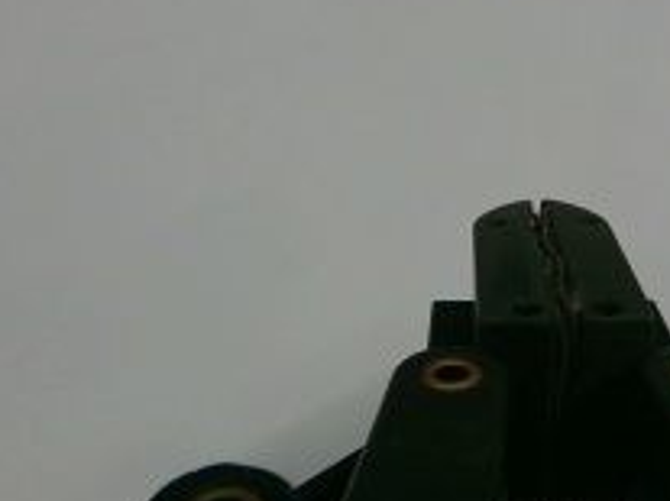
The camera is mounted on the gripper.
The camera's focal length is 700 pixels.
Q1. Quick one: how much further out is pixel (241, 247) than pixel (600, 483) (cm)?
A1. 14.7 cm, approximately.

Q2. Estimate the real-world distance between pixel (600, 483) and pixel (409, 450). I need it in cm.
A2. I'd say 3.0 cm.

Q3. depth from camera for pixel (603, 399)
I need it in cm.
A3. Depth: 7.4 cm.

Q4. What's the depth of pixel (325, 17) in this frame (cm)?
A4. Pixel (325, 17) sits about 30.2 cm away.

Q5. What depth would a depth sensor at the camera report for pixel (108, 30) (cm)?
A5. Maybe 29.9 cm.

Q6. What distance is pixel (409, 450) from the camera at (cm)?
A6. It's 6.1 cm away.

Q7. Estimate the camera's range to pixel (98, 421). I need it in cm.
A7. The camera is 18.8 cm from pixel (98, 421).

